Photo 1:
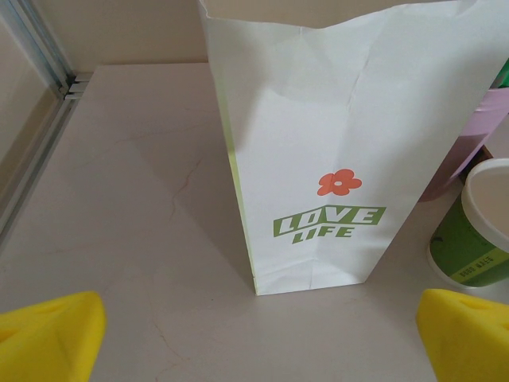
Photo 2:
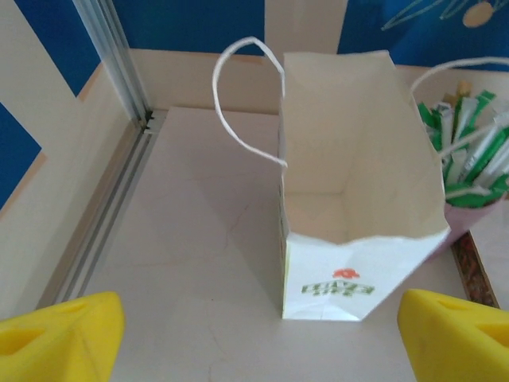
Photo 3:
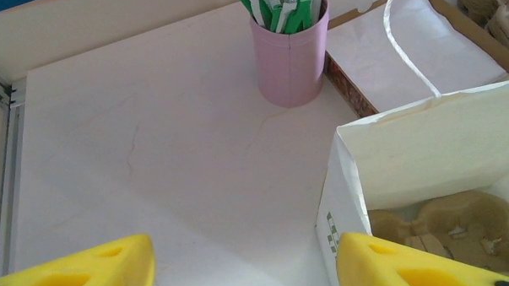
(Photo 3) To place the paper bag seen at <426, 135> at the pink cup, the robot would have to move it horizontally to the left in the image.
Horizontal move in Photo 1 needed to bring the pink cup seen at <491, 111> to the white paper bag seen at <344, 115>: left.
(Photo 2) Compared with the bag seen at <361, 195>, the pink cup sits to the right in the photo.
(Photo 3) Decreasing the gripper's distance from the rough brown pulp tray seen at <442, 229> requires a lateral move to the right.
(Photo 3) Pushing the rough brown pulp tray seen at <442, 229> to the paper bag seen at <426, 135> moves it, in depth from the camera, closer
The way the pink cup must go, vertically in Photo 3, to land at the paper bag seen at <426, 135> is down.
